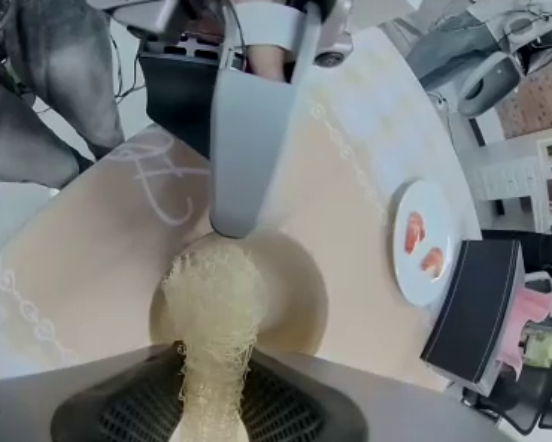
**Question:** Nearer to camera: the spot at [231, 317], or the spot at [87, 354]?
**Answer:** The spot at [231, 317].

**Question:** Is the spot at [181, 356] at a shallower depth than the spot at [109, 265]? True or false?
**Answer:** True.

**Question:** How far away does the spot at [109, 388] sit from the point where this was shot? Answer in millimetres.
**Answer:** 46 mm.

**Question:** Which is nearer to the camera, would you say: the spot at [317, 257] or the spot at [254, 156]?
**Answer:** The spot at [254, 156].

